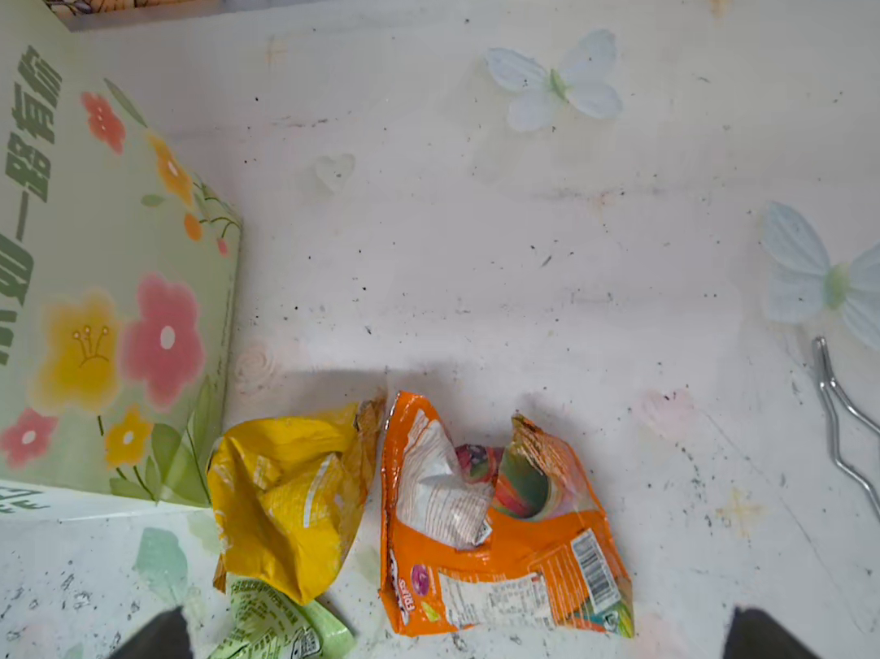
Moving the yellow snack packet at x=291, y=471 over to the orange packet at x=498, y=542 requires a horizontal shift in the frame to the right.
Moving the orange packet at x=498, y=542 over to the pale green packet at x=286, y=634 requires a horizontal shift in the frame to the left.
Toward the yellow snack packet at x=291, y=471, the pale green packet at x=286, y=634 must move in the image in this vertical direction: up.
